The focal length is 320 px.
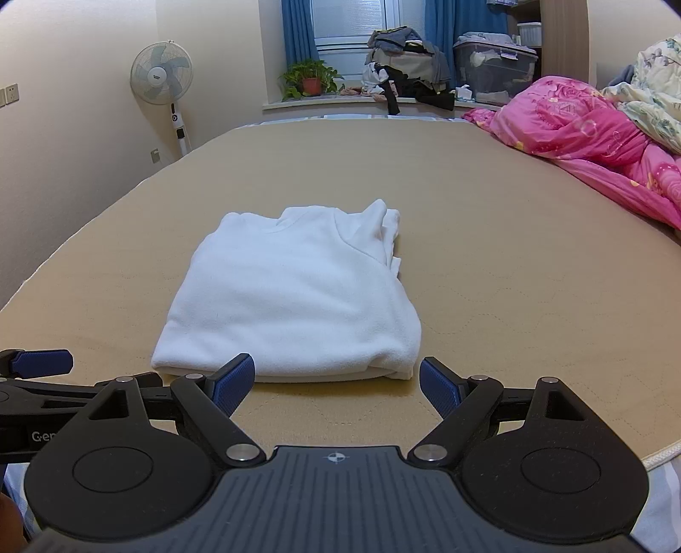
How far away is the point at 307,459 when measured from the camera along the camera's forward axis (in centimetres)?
5.6

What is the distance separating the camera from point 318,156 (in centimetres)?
77.8

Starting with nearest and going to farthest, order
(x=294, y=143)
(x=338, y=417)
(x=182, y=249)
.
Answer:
(x=338, y=417)
(x=182, y=249)
(x=294, y=143)

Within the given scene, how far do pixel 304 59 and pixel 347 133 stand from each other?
1562 mm

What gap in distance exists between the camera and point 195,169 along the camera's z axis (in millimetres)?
808

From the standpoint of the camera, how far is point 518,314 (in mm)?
294

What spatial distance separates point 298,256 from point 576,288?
345 mm

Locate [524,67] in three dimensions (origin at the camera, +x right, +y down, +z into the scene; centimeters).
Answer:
(117.7, -136.6, 139.5)

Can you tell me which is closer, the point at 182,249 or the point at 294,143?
the point at 182,249

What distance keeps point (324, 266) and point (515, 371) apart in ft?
0.669

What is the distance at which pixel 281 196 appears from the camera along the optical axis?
22.36 inches

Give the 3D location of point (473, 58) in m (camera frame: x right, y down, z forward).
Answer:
(0.860, -1.431, 1.506)

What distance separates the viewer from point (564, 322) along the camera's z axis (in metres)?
0.276

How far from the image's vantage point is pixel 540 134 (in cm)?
76.7

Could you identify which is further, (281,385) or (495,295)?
(495,295)

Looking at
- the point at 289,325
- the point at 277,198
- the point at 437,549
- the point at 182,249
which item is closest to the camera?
the point at 437,549

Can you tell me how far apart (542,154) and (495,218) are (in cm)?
57.9

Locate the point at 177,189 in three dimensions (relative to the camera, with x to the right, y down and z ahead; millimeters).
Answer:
(-389, -232, 682)

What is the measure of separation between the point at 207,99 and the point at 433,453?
7.408ft

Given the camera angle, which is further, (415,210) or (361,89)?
(361,89)

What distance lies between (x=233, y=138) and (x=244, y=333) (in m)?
1.108

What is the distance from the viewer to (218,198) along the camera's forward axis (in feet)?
1.939

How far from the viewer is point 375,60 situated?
1727 millimetres
